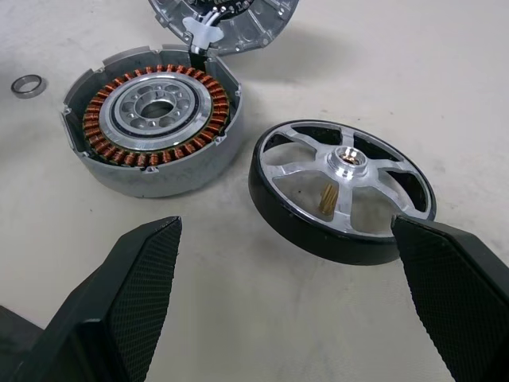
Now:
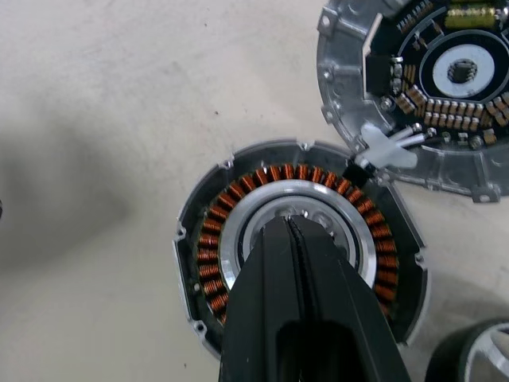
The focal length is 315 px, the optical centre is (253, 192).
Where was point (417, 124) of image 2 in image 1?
[214, 8]
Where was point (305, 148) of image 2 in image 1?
[157, 52]
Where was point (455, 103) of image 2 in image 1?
out of view
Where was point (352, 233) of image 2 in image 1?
[193, 91]
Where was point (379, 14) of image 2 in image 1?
out of view
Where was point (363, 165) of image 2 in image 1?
[197, 52]
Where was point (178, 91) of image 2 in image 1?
[73, 55]
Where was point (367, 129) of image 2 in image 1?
[185, 20]
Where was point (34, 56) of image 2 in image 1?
out of view
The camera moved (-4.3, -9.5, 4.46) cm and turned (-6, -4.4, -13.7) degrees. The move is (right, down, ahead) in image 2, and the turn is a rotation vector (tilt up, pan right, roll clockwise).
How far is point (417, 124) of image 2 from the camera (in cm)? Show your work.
In image 1: (214, 8)
Lens distortion: small
With the camera's turn undone = (214, 8) rotated by (6, 4.4, 13.7) degrees = (288, -40)
Parallax in y = -40 - 124 = -164 px
Pixels from centre = -40 - 192 = -232 px
Depth = (focal length * move down - pixels from centre * move ahead) / parallax = (315 * (-9.5) - (-232) * 4.46) / (-164) = (-2992.5 - (-1034.72)) / (-164) = -1957.78 / (-164) = 11.9 cm
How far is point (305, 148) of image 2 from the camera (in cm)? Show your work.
In image 1: (157, 52)
Lens distortion: small
With the camera's turn undone = (157, 52) rotated by (6, 4.4, 13.7) degrees = (219, -4)
Parallax in y = -4 - 148 = -152 px
Pixels from centre = -4 - 192 = -196 px
Depth = (focal length * move down - pixels from centre * move ahead) / parallax = (315 * (-9.5) - (-196) * 4.46) / (-152) = (-2992.5 - (-874.16)) / (-152) = -2118.34 / (-152) = 13.9 cm
